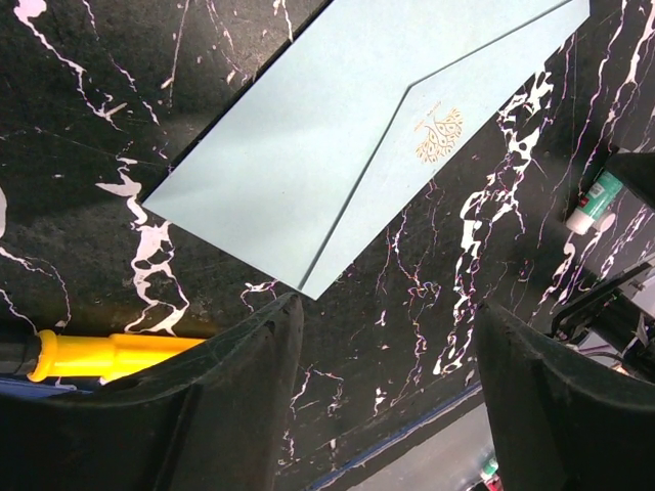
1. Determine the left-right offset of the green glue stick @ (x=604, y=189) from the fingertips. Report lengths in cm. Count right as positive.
17.9
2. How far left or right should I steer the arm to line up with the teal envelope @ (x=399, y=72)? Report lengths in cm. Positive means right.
0.5
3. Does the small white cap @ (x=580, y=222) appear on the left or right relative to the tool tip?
right
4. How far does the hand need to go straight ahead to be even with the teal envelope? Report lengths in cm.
10.3
